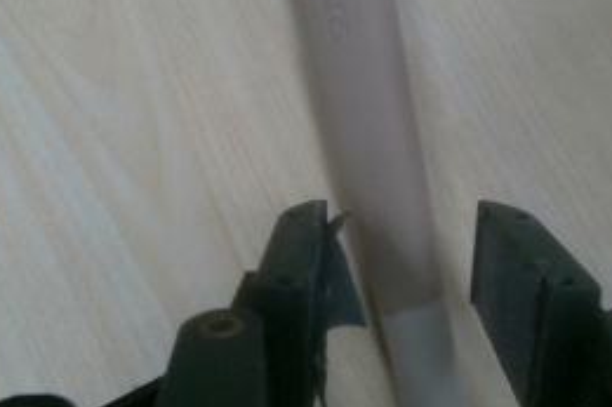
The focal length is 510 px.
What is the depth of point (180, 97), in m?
0.130
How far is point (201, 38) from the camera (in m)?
0.132
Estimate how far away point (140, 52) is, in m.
0.132
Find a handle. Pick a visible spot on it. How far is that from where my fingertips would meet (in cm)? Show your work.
Where the fingertips would meet: at (395, 236), depth ~ 11.2 cm
Handle: at (363, 125), depth ~ 12.1 cm
Forward = object depth - fingertip depth = 12.1 - 11.2 = 0.9 cm
Right of the fingertips ~ -0.7 cm
Down from the fingertips ~ -2.6 cm
Total distance = sqrt(forward**2 + right**2 + down**2) = sqrt(0.9**2 + (-0.7)**2 + (-2.6)**2) = 2.8 cm
